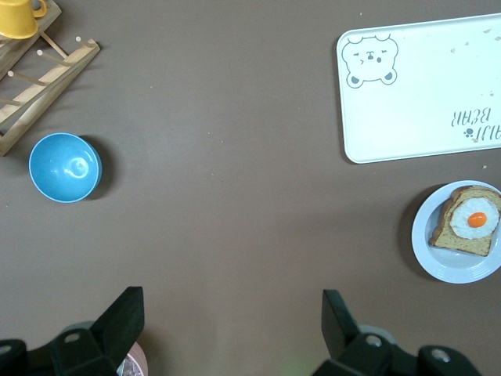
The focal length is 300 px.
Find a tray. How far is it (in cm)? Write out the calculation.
Location: (419, 84)
Edges: (416, 23), (430, 154)
Size in pixels = √((430 − 416)² + (154 − 23)²) = 132 px
Real size ≈ 26.7 cm
Depth = focal length × real size / size in pixels = 300 × 26.7 / 132 = 60.7 cm
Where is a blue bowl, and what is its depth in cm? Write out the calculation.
Location: (65, 164)
Edges: (49, 198), (79, 137)
Size in pixels = √((79 − 49)² + (198 − 137)²) = 68 px
Real size ≈ 13.6 cm
Depth = focal length × real size / size in pixels = 300 × 13.6 / 68 = 60.0 cm
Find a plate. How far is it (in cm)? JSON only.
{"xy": [452, 266], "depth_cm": 64.4}
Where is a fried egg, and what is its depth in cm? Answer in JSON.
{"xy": [475, 218], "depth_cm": 60.6}
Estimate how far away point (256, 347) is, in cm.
68.3
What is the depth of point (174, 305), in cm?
66.9
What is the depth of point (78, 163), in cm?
61.7
